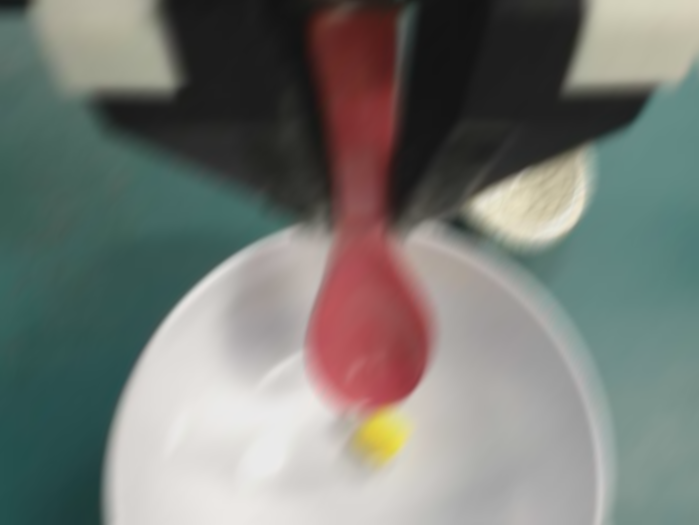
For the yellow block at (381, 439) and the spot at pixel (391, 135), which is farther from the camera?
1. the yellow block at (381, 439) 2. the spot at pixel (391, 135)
1
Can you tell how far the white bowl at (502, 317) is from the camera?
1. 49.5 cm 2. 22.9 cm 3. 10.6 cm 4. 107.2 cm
2
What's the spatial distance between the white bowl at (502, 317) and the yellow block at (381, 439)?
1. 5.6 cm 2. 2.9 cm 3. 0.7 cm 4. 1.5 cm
1
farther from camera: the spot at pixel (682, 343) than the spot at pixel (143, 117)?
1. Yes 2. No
1
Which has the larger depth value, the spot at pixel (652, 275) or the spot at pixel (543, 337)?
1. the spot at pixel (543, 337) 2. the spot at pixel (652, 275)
2
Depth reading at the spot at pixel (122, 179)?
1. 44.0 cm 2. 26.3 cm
2
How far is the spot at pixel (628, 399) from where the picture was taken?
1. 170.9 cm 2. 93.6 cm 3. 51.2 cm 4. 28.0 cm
4
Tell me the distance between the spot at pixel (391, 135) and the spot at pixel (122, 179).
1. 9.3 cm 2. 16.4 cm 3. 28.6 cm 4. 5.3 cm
2
